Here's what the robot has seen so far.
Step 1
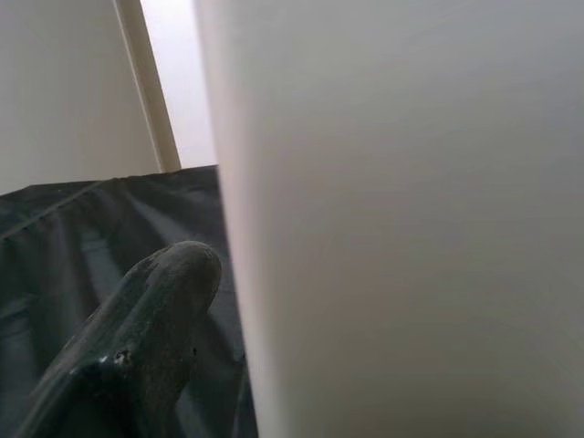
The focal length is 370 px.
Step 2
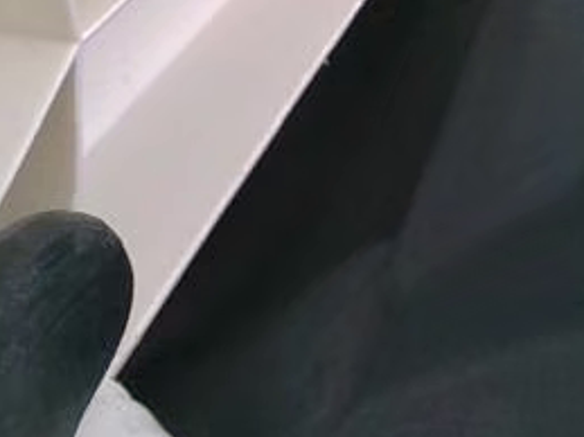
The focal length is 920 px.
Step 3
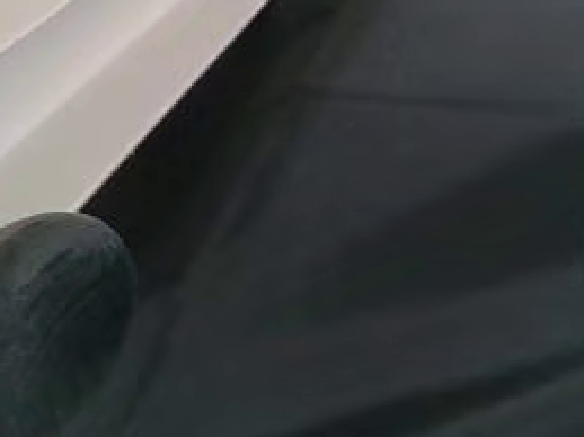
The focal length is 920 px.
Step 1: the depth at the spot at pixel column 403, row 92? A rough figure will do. 7 centimeters.
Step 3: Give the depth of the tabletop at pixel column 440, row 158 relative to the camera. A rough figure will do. 29 centimeters.
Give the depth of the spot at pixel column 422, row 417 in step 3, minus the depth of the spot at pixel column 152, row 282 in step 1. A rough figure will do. 13 centimeters.
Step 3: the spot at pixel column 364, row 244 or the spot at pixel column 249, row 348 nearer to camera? The spot at pixel column 249, row 348.
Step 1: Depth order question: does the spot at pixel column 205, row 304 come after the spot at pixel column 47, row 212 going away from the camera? No.
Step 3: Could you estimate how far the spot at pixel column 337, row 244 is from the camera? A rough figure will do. 25 centimeters.
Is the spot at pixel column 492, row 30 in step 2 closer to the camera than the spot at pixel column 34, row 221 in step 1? Yes.
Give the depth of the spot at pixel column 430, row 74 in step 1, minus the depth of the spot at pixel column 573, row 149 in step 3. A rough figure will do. -22 centimeters.
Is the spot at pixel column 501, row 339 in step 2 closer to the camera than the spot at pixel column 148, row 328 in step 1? No.
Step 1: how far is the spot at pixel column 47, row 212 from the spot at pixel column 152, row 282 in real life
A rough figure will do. 54 centimeters.
